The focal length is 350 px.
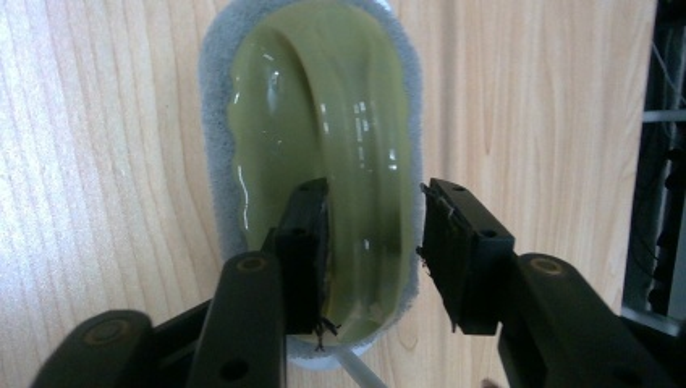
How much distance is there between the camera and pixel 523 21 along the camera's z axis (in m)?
0.215

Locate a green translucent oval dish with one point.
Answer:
(324, 122)

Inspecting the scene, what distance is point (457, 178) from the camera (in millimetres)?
209

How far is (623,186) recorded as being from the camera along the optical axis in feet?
0.991

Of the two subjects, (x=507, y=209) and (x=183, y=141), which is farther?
(x=507, y=209)

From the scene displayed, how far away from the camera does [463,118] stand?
0.204 m

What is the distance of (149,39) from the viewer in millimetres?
130

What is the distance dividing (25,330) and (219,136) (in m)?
0.098

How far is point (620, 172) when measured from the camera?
295 mm

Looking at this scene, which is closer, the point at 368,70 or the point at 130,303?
the point at 368,70

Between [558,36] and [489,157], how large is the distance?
99 millimetres

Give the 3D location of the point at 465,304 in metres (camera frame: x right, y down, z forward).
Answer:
(0.027, 0.024, 0.077)

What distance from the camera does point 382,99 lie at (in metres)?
0.089

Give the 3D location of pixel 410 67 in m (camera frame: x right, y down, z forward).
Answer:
(0.035, -0.066, 0.182)

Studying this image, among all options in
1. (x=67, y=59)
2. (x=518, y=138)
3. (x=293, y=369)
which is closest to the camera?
(x=67, y=59)

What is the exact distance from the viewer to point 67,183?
125 millimetres

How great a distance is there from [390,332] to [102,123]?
0.177 m

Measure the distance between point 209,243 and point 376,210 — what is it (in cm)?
9.1
